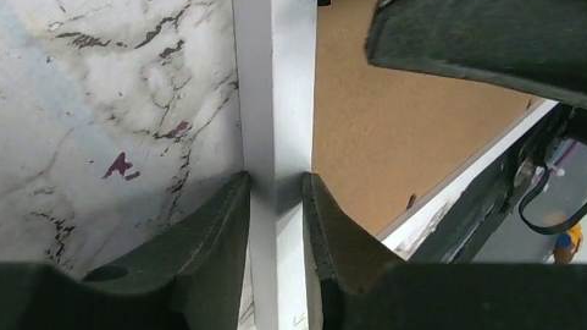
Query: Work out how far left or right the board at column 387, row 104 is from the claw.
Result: 4.3 cm right
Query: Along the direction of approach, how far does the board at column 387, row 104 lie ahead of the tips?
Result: 4.3 cm
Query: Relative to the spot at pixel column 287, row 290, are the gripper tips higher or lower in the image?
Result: higher
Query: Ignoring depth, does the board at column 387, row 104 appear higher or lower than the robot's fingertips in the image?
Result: higher
